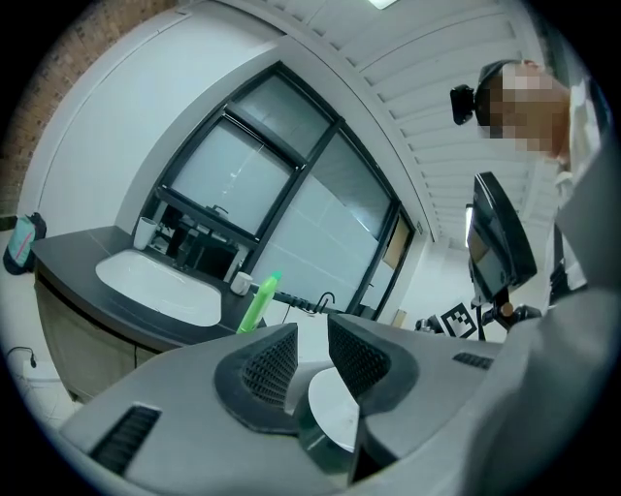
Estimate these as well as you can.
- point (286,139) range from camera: 1.19 m
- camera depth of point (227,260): 1.15 m
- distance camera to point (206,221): 0.93 m
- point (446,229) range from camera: 2.42 m
